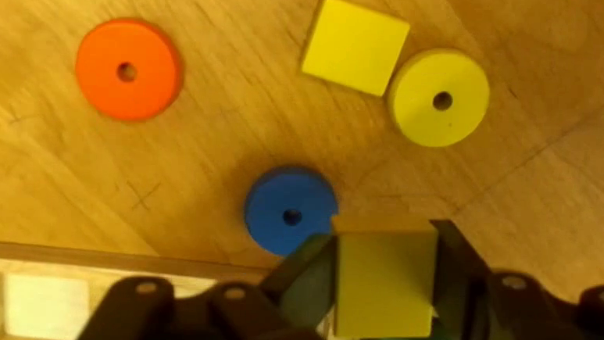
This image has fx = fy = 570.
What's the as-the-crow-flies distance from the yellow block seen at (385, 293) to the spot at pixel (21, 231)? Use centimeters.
15.6 centimeters or so.
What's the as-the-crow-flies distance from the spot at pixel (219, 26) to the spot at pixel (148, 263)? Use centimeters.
10.0 centimeters or so.
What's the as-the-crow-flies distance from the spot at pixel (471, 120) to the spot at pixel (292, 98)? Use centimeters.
6.8 centimeters or so.
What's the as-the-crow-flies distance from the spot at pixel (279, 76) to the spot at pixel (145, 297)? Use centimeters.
12.1 centimeters or so.
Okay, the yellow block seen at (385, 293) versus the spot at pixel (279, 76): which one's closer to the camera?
The nearer one is the yellow block seen at (385, 293).
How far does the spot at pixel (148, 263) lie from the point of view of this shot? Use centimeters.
23.5 centimeters.
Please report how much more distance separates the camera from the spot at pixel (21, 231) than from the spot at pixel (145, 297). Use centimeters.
Looks like 11.5 centimeters.
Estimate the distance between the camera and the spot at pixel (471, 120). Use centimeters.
22.0 centimeters.
